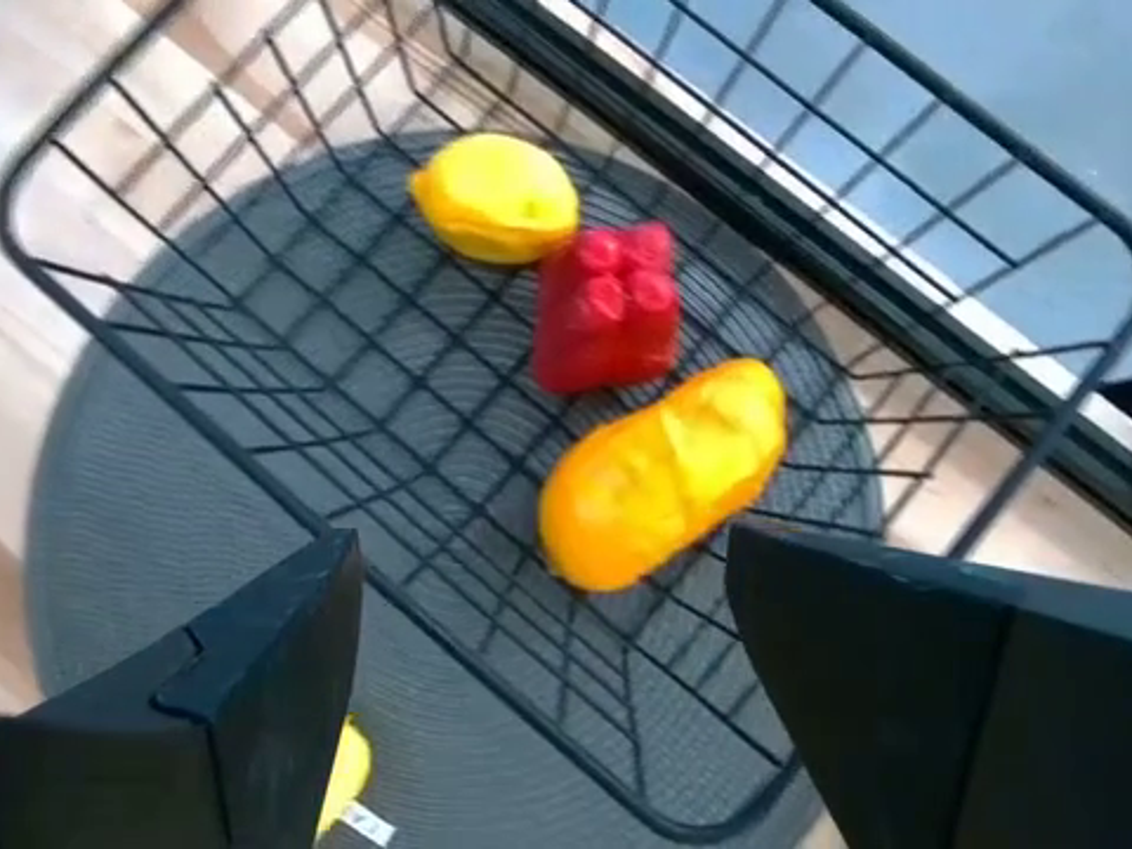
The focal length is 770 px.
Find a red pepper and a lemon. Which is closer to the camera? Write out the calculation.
Red pepper: at (607, 298), depth ≈ 27.8 cm
Lemon: at (491, 189), depth ≈ 30.7 cm
Compare the depths: 27.8 < 30.7
Answer: red pepper
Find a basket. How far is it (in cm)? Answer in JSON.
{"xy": [328, 343], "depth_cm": 34.6}
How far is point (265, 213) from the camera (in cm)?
35.3
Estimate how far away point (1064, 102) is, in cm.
127.2
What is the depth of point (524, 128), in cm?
35.9
